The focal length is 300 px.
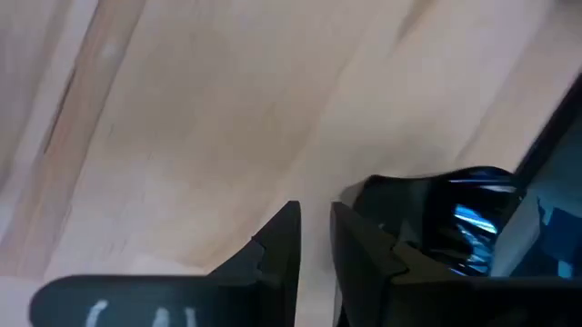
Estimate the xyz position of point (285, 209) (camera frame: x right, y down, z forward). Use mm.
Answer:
(-3, 14, 96)

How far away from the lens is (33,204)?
0.106 m

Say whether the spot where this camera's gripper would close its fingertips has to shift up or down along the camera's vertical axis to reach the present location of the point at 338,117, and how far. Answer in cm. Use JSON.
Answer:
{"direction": "up", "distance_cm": 4.1}

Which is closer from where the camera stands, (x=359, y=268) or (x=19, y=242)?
(x=359, y=268)

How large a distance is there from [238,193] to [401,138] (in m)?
0.087

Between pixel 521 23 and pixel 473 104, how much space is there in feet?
0.154

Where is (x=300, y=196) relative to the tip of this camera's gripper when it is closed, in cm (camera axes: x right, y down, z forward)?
(-0.6, -0.4, 3.4)

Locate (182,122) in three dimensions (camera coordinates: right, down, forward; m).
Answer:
(-0.043, -0.017, 0.114)

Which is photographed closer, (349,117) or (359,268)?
(359,268)

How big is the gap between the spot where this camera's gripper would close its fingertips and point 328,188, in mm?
39

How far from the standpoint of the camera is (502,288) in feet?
0.116

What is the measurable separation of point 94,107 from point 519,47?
0.205 meters

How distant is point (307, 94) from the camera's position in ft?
0.418

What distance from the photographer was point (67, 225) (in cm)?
11.2

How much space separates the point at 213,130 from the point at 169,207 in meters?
0.038

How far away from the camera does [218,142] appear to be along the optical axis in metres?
0.121

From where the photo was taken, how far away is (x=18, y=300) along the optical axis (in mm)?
115

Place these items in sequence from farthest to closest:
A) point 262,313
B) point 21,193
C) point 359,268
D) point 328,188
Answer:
point 328,188, point 21,193, point 359,268, point 262,313

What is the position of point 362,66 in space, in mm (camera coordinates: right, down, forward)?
(31, -44, 131)

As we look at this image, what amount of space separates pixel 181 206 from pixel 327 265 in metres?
0.086

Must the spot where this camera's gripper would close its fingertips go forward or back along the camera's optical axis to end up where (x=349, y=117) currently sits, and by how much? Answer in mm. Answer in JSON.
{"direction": "forward", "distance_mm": 28}

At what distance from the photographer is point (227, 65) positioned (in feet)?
0.371

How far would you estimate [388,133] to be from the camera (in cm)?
14.8

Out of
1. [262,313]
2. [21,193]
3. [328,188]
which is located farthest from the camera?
[328,188]

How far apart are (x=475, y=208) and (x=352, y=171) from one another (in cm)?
7.3

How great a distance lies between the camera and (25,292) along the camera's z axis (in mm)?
115
